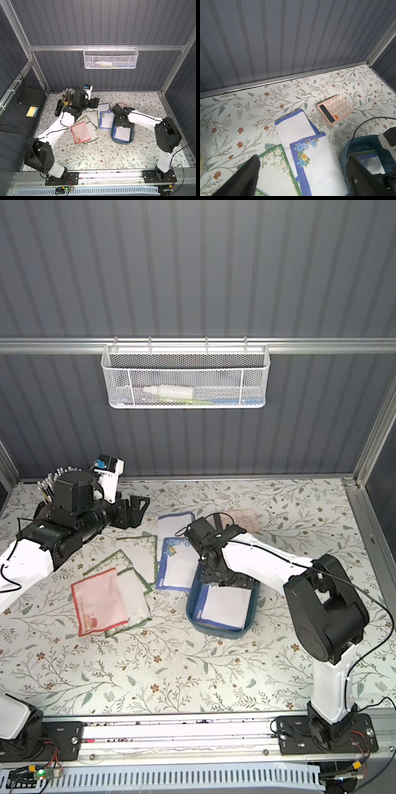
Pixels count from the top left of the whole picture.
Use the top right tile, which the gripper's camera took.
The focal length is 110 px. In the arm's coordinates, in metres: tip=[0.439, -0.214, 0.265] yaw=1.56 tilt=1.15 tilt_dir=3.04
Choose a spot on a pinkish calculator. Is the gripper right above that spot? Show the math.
Pinkish calculator: at (334, 108)
Going straight down, the gripper lands at: (283, 181)
Error right in the picture ≈ 0.171 m
Error up in the picture ≈ 0.214 m
Picture right, in the arm's axes = (cos(yaw), sin(yaw)) = (cos(1.56), sin(1.56)) = (0.011, 1.000)
Picture up, in the arm's axes = (-sin(yaw), cos(yaw)) = (-1.000, 0.011)
Move = error right * picture right + error up * picture up = 0.171 * (0.011, 1.000) + 0.214 * (-1.000, 0.011) = (-0.212, 0.173) m
Target = tip + move = (0.439, -0.214) + (-0.212, 0.173) = (0.227, -0.041) m
Distance to move = sqrt((-0.212)^2 + 0.173^2) = 0.274 m
Lined up (within 0.02 m)? 0.274 >= 0.02, so no
